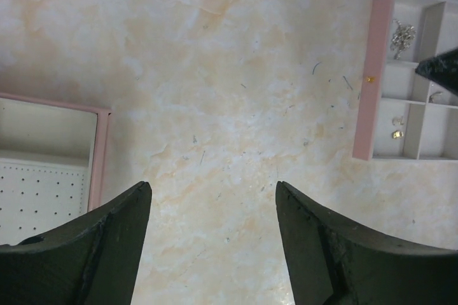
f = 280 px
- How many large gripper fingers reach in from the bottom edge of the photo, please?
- Two fingers
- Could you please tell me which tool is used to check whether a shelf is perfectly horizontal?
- A spirit level
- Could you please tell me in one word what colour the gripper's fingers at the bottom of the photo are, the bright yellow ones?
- Black
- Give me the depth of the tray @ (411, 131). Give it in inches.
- 15.8 inches.
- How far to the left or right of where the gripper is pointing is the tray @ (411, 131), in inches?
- Right by 11.5 inches.
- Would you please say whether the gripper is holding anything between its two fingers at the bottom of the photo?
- No, nothing
